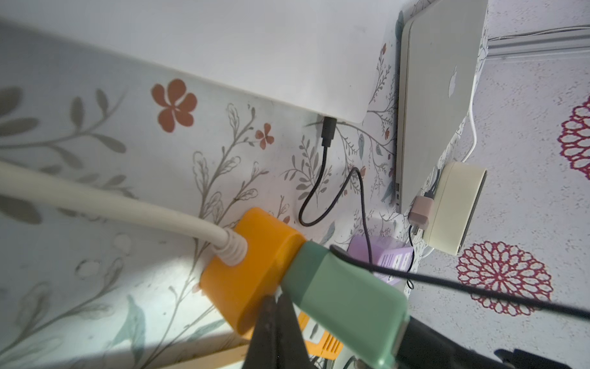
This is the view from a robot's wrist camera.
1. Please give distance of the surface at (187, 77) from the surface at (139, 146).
2.7 centimeters
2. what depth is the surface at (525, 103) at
56.8 centimeters
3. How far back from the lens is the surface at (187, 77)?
7.2 centimeters
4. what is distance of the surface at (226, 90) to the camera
8.2 centimeters
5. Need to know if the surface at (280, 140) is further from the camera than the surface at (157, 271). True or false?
true
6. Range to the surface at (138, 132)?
6.6 centimeters
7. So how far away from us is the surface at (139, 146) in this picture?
6.7 centimeters
